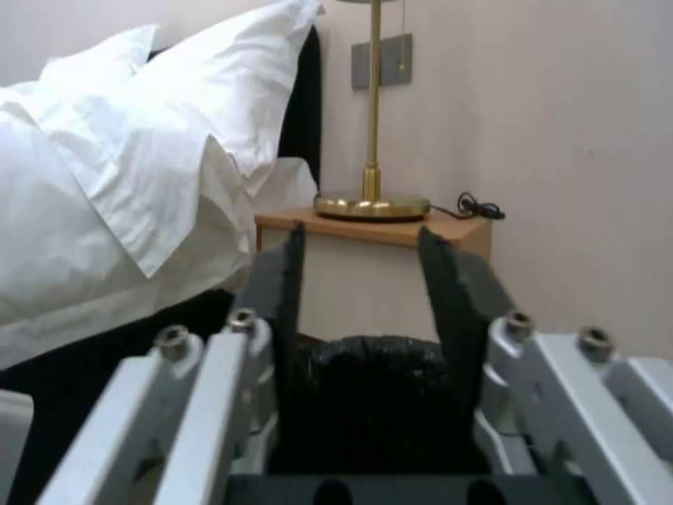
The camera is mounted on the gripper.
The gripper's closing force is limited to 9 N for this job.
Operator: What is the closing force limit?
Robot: 9 N
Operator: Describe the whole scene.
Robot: A bed with white pillows and bedding stands on the left, next to a small wooden-topped bedside table holding a brass lamp and a coiled black cable. A pale wall with a grey plate on it is behind them. In front, the two jaws of a gripper reach towards a shiny black plastic bag or liner below the table.
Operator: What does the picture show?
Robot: It shows a gripper's view of a bedside area with a white-covered bed, a small table and a brass lamp.
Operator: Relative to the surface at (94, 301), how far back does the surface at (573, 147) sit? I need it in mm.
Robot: 274 millimeters.
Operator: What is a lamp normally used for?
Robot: A lamp is used to light up a room or the area around it.
